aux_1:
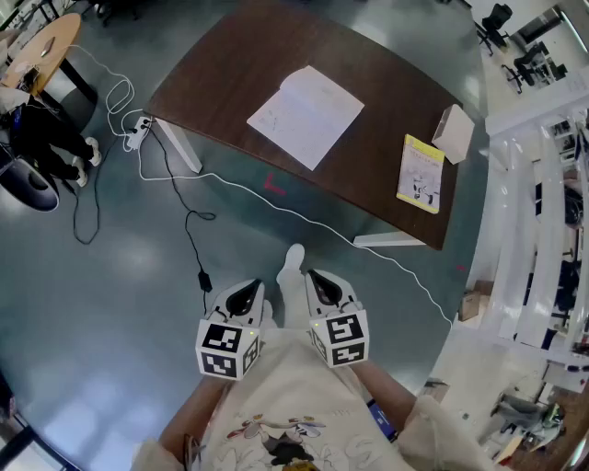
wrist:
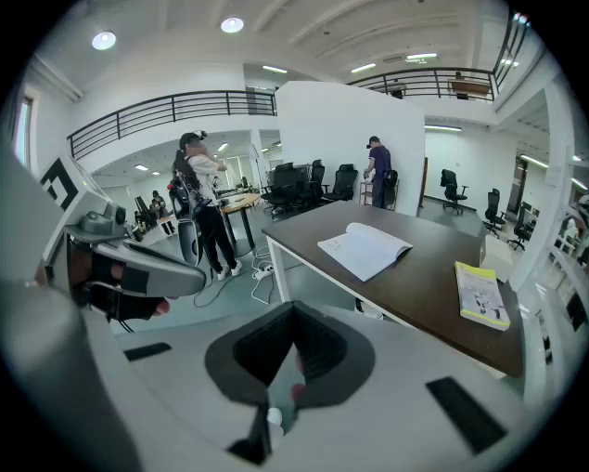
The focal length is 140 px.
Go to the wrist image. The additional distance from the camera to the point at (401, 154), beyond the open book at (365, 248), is 1.43 m.
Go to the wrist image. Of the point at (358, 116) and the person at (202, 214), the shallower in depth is the person at (202, 214).
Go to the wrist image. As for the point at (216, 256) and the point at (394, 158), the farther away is the point at (394, 158).
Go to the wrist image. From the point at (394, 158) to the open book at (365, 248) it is 2.67 m.
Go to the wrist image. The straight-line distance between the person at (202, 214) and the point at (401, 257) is 1.62 m.
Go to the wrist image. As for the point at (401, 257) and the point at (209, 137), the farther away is the point at (209, 137).
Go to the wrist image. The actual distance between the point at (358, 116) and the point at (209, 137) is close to 4.00 m.
